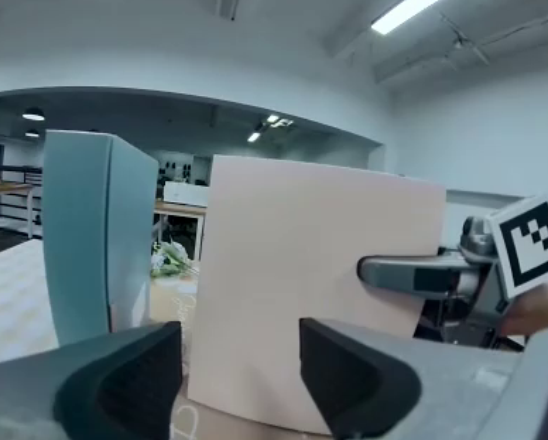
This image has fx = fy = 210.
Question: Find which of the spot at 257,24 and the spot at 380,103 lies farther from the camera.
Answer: The spot at 380,103, by depth.

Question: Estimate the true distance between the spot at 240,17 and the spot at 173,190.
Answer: Roughly 8.3 feet.

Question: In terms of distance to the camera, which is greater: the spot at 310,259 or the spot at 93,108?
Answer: It would be the spot at 93,108.

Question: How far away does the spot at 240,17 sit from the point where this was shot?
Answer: The depth is 7.2 feet.

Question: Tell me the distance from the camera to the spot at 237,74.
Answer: The depth is 7.8 feet.

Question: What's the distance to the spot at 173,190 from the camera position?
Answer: Close to 7.5 feet.

